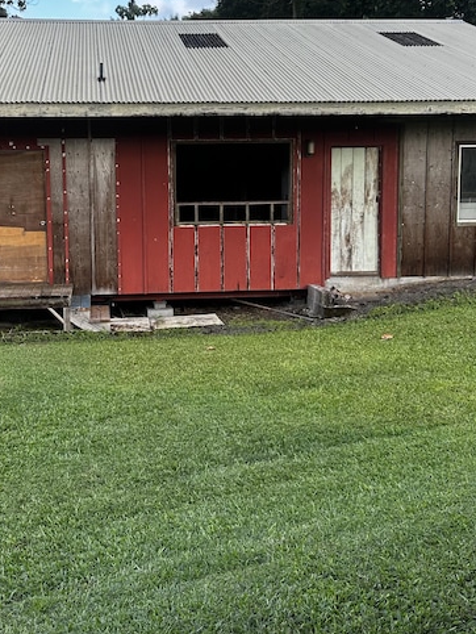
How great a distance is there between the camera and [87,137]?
26.8 ft

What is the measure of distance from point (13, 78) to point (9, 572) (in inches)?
273

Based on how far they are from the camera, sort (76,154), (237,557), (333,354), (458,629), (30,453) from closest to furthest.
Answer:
1. (458,629)
2. (237,557)
3. (30,453)
4. (333,354)
5. (76,154)

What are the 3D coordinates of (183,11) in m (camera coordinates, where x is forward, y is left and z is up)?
(25.21, 1.97, 11.17)

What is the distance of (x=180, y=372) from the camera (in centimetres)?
592

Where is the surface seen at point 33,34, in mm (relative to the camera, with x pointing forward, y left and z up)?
(10673, 3202, 4426)

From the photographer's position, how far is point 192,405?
498 cm

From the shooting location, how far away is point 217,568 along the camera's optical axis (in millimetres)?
2854

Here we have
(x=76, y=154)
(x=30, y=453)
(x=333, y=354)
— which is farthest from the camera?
(x=76, y=154)

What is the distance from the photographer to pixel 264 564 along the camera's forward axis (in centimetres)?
286

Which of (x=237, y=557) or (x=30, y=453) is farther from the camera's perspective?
(x=30, y=453)

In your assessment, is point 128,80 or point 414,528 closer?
point 414,528

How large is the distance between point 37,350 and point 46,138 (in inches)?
106

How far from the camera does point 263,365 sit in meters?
6.17

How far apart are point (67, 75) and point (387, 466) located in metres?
6.65

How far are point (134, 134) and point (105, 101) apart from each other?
729 mm

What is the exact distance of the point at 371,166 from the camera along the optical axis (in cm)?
899

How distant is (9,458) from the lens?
3.99 metres

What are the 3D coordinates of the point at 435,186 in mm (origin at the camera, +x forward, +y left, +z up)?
(9158, -2475, 1662)

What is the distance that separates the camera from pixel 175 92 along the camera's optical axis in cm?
802

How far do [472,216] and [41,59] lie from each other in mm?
6044

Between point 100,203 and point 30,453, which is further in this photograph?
point 100,203

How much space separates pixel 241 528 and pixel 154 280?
18.8 feet
